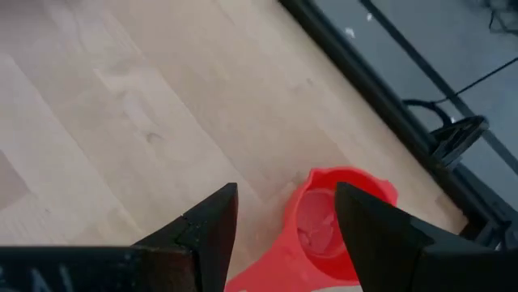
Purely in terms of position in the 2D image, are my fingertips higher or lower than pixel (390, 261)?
Higher

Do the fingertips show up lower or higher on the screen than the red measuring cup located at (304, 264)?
Higher

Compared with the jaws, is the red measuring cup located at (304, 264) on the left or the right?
Right

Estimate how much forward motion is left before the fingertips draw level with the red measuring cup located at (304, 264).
4.2 centimeters

